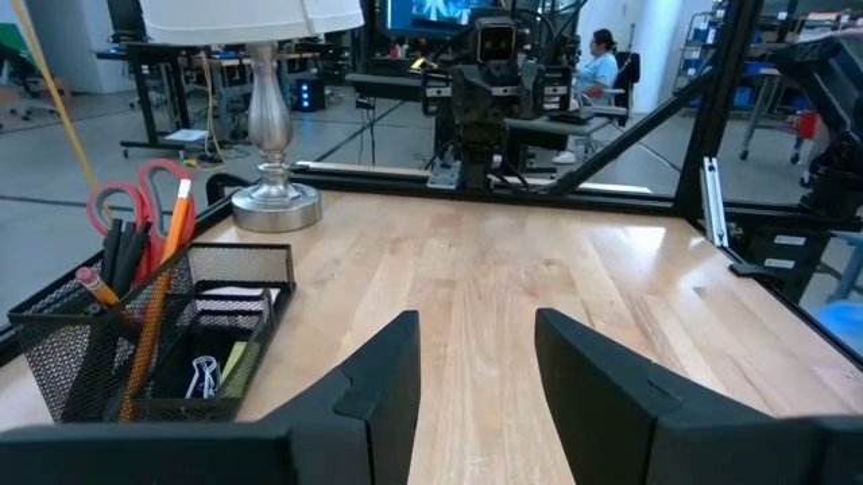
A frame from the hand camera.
Prompt: Where's the orange pencil seen at (149, 338) relative to you, gripper frame, all three ways in inches? A rough figure will do. Just the number. Count right and up and forward as positive.
Response: -8, -4, +6

Prompt: How far off are the gripper fingertips from the organizer seen at (78, 348) in inches? A rough figure will do. Just the number.
Response: 11

